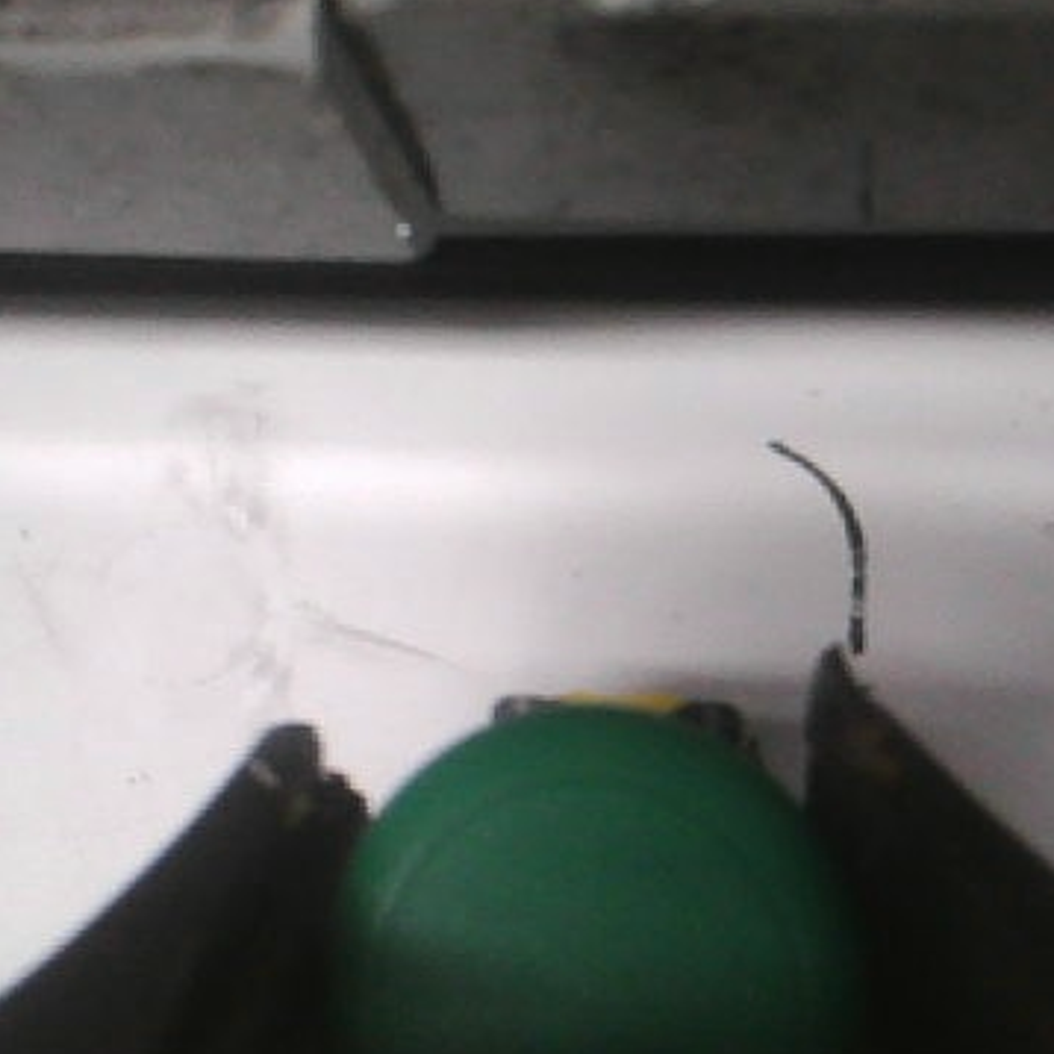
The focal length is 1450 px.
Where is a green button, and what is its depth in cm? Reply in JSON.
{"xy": [596, 958], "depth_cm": 9.4}
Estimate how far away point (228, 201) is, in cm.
12.8
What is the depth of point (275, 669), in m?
0.183
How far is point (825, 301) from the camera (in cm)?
18.6
